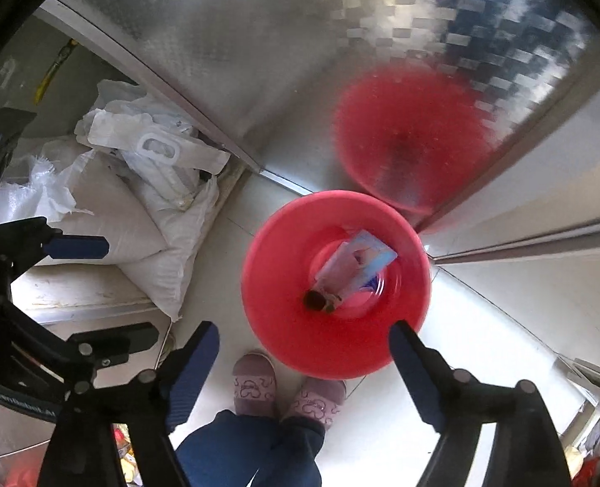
Tell me which of the spot at (x=242, y=380) and the spot at (x=450, y=387) is more distant from the lens.
Options: the spot at (x=450, y=387) | the spot at (x=242, y=380)
the spot at (x=242, y=380)
Taking depth into account, what's the distance between the spot at (x=393, y=429) and the spot at (x=267, y=387)?
Options: 16 cm | 34 cm | 23 cm | 51 cm
34 cm
Based on this photo, what's the distance between the spot at (x=346, y=423) and the spot at (x=311, y=387)?
Options: 17 cm | 8 cm
17 cm
Work out how far the spot at (x=346, y=423) is from the camera's viewpoint.
Options: 11 cm | 24 cm | 107 cm | 50 cm
50 cm
How far away does the spot at (x=205, y=221) sit from the point where this was shot?
Options: 92 cm | 47 cm
47 cm
How far does the camera sit from the spot at (x=393, y=429)?
Options: 73 cm | 172 cm | 112 cm | 48 cm
48 cm
How far off is the spot at (x=267, y=387) from whoever took this picture?
Options: 33 cm | 50 cm
50 cm
